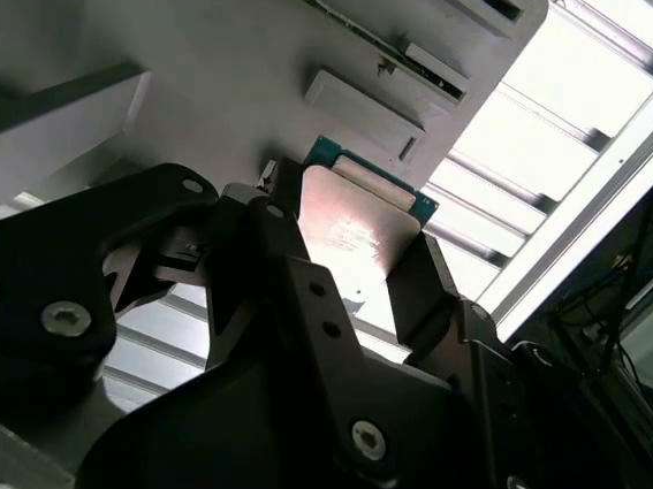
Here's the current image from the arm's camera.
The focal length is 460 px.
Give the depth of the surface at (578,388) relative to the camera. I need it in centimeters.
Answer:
Around 10.7 cm
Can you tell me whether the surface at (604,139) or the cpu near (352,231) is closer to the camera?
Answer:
The cpu near (352,231)
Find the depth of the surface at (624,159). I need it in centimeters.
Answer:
Around 23.3 cm
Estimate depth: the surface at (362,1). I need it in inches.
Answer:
Around 7.7 in
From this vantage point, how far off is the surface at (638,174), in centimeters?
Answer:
Around 23.6 cm
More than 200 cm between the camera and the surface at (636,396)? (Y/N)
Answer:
N
